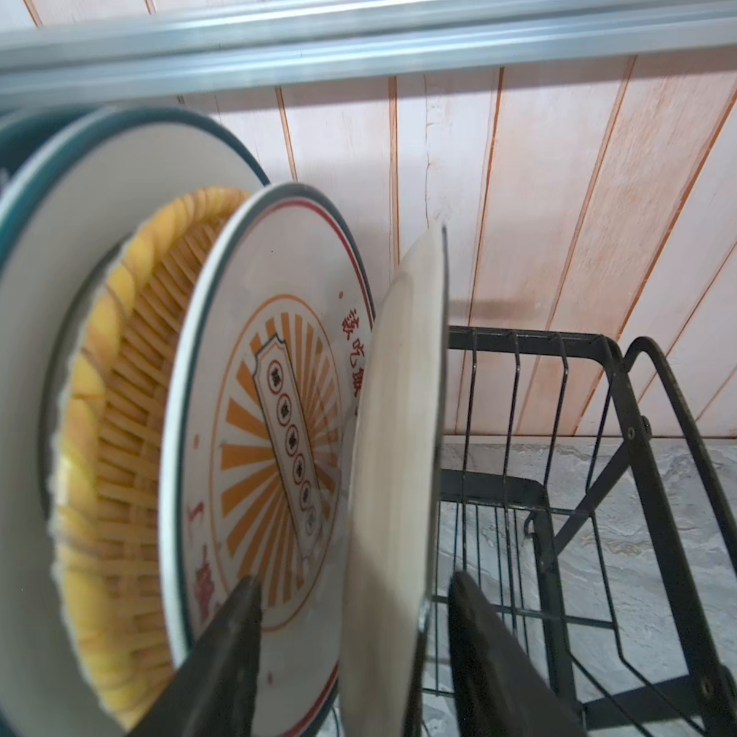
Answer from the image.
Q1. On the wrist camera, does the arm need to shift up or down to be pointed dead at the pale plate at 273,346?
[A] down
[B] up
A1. B

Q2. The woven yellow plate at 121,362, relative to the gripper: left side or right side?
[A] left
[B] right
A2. A

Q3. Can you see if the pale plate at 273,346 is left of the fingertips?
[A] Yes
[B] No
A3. A

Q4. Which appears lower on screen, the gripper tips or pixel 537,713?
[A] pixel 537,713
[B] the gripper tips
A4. A

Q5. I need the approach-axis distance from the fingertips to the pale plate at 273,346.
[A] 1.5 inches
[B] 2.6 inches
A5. B

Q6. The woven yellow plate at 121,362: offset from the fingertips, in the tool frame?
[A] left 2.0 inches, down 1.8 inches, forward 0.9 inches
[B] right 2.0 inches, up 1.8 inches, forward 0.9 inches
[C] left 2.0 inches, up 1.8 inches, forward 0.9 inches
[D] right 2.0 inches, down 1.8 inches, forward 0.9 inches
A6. C

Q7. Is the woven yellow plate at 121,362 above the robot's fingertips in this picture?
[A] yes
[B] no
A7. A

